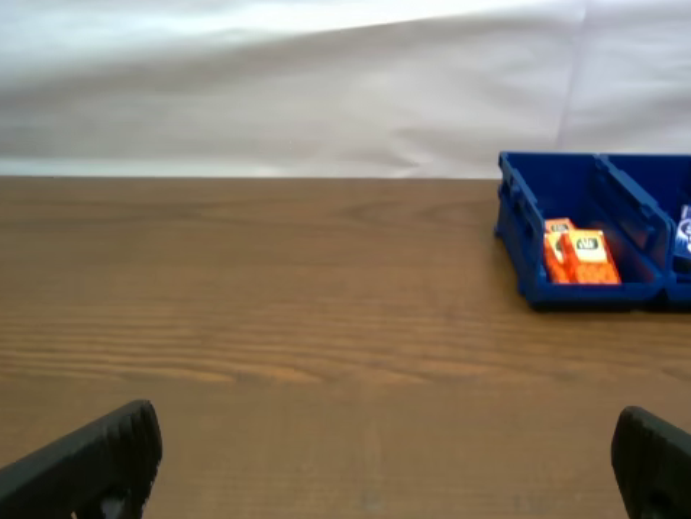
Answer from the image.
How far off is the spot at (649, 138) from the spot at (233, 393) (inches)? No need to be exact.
22 inches.
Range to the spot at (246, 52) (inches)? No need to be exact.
21 inches.
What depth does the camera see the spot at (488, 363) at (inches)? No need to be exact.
13 inches.
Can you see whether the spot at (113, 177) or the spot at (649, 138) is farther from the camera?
The spot at (113, 177).
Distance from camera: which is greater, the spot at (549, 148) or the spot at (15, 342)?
The spot at (549, 148).
